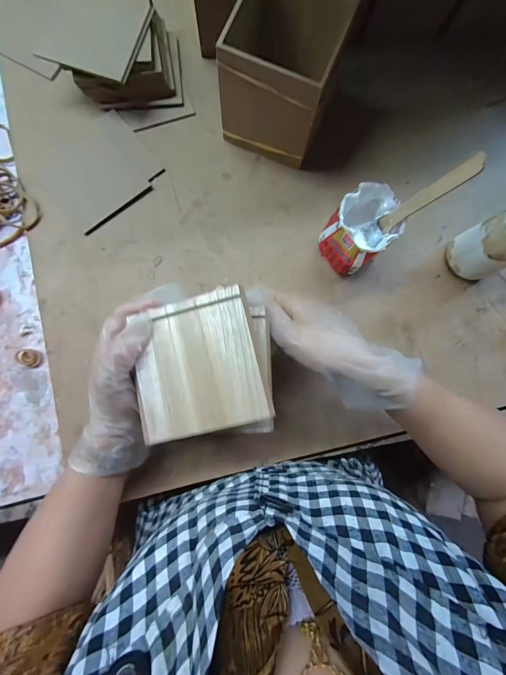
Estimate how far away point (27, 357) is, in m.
0.323
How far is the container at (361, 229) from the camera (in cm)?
31.7
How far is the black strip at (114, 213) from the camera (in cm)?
35.2
